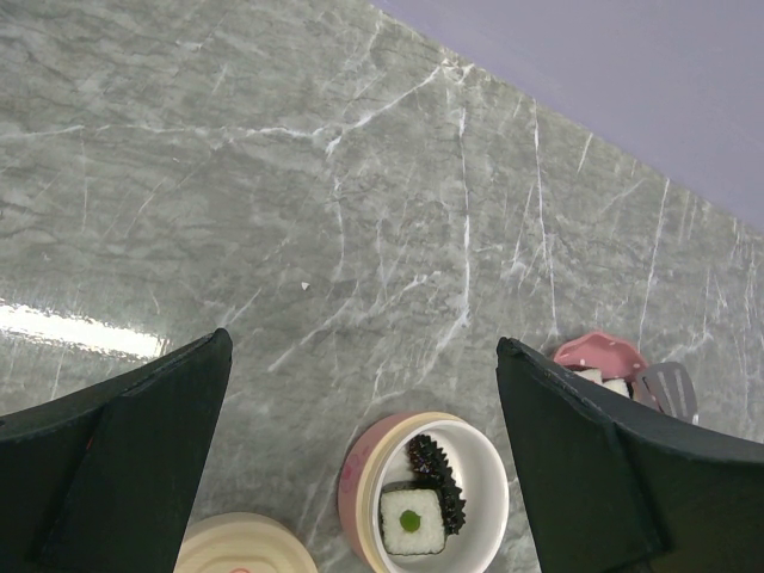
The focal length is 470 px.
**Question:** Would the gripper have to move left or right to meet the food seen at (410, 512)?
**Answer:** right

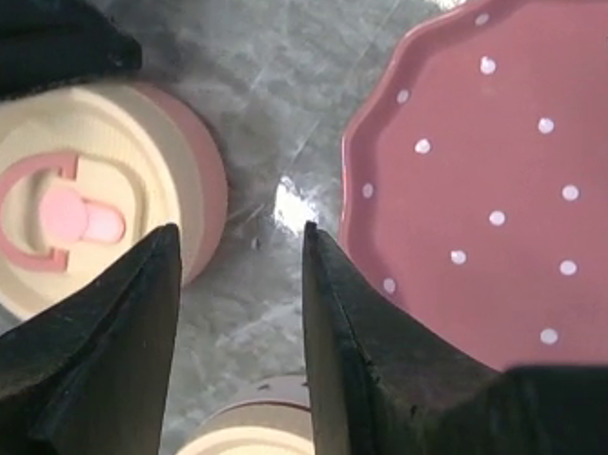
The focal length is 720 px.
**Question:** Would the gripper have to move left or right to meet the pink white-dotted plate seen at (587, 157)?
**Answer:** right

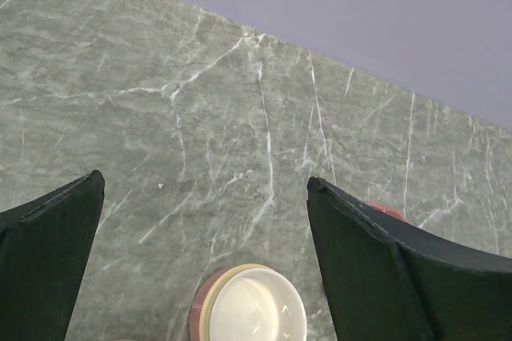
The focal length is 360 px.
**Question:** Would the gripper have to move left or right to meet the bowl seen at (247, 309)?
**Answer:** right

